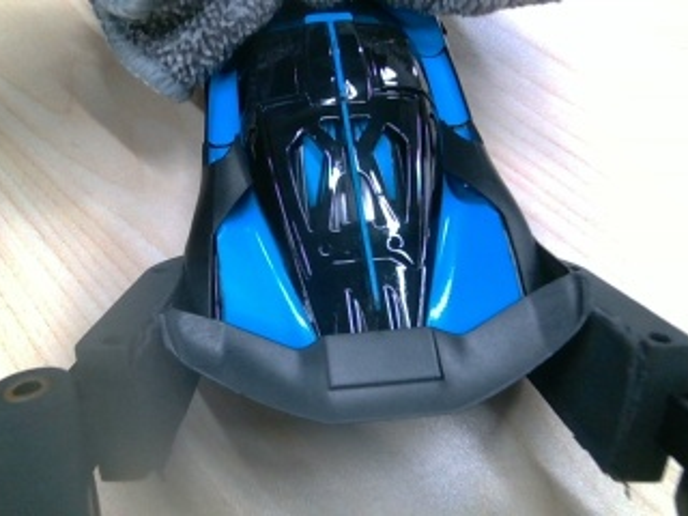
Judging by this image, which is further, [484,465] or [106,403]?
[484,465]

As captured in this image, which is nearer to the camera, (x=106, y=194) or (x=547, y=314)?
(x=547, y=314)

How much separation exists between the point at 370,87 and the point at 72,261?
3.33 inches

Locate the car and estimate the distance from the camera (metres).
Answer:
(357, 181), 0.077 metres

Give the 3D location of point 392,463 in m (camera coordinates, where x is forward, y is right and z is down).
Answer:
(0.093, 0.009, 0.041)

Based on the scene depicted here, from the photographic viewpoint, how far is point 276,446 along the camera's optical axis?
9.4 cm

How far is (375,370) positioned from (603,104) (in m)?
0.130

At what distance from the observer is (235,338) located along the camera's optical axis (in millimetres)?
61

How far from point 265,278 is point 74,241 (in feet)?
0.241

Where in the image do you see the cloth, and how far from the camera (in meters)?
(188, 35), 0.093 meters

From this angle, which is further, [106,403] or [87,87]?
[87,87]

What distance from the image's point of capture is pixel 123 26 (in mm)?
110

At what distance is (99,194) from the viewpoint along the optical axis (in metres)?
0.124

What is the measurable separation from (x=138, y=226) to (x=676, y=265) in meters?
0.135

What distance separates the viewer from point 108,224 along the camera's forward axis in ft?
0.391

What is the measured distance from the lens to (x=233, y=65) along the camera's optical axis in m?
0.098

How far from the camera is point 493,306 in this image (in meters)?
0.070

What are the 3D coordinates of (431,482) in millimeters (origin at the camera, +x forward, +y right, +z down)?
(92, 17, 44)

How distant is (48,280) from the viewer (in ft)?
0.362
